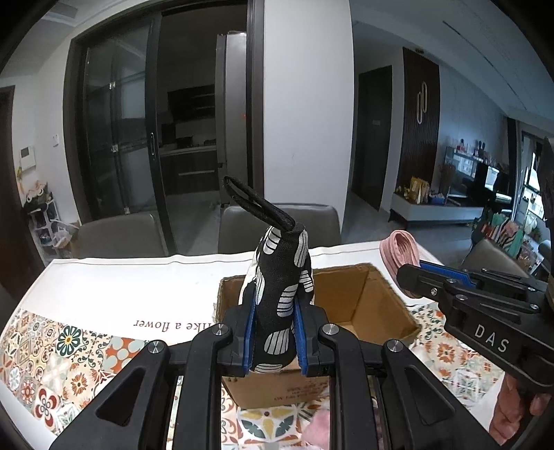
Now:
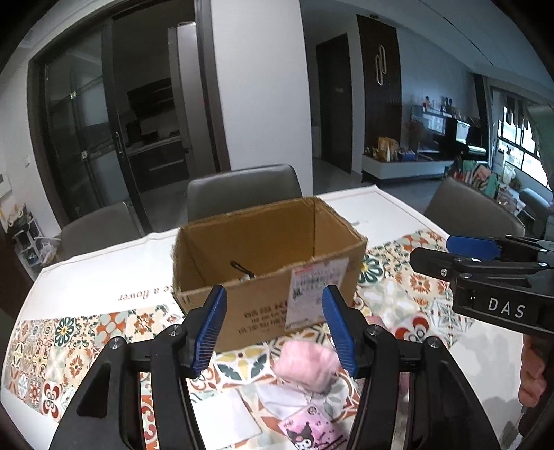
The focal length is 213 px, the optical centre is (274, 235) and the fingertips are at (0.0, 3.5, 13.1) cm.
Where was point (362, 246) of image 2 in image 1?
[415, 333]
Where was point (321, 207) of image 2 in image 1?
[375, 276]
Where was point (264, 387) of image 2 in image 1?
[287, 446]
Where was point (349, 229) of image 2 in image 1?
[405, 310]
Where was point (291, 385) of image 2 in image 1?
[314, 447]
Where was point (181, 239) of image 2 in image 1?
[222, 294]
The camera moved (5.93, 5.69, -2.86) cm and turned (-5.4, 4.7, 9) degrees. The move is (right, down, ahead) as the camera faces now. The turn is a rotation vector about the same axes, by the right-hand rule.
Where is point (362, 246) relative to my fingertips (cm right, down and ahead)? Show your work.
Match in image 1: (415, 333)
Lens distortion: too large to triangulate
Depth by eye ≈ 23.9 cm
Right of the camera ≈ 10.4 cm
Down from the camera ≈ 1.3 cm
From the fingertips = (right, down, depth) − fingertips = (10.4, 1.3, 23.9) − (0.0, 3.5, 13.1) = (10.4, -2.2, 10.8) cm
Between the fingers? no
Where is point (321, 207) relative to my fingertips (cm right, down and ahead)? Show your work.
Match in image 1: (375, 276)
Lens distortion: too large to triangulate
Depth by eye ≈ 33.6 cm
Right of the camera ≈ 7.5 cm
Down from the camera ≈ -4.6 cm
From the fingertips = (right, down, depth) − fingertips = (7.5, -4.6, 33.6) − (0.0, 3.5, 13.1) = (7.5, -8.1, 20.5) cm
Between the fingers? no
